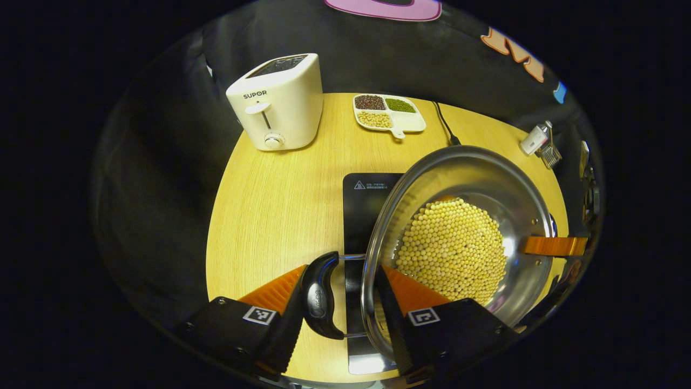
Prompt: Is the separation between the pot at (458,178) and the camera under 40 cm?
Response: Yep

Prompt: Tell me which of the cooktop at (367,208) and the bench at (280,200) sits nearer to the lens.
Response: The cooktop

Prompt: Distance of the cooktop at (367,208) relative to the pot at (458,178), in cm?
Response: Around 11.5 cm

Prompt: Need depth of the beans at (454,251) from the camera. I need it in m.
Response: Around 0.166 m

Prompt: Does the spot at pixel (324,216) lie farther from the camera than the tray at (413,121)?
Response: Nope

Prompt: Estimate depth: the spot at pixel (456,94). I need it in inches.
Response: Around 13.2 in

